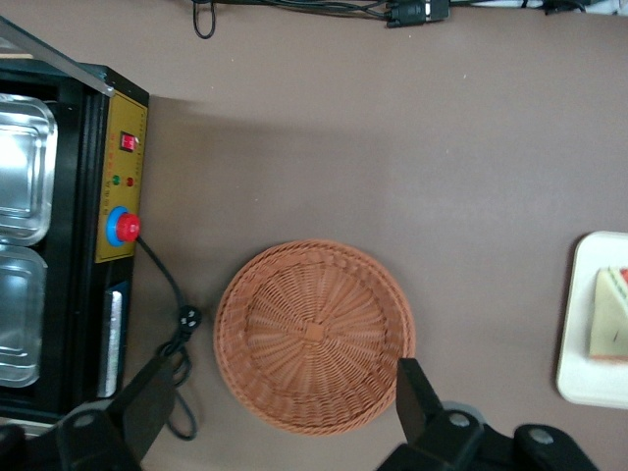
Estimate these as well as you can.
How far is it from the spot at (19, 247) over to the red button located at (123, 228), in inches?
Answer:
Roughly 4.8 inches
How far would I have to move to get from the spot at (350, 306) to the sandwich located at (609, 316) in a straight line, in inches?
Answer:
Roughly 15.5 inches
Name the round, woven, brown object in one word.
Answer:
Basket
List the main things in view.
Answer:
Woven basket, black machine with yellow panel, clear plastic containers, white plate, wedge-shaped food, black cables
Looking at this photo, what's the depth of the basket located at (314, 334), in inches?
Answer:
Roughly 23.2 inches
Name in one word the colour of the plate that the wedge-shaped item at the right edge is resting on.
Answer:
White
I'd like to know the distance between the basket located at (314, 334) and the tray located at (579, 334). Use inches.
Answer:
Roughly 16.0 inches
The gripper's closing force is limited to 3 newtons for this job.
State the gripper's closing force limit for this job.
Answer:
The gripper's closing force limit is 3 newtons.
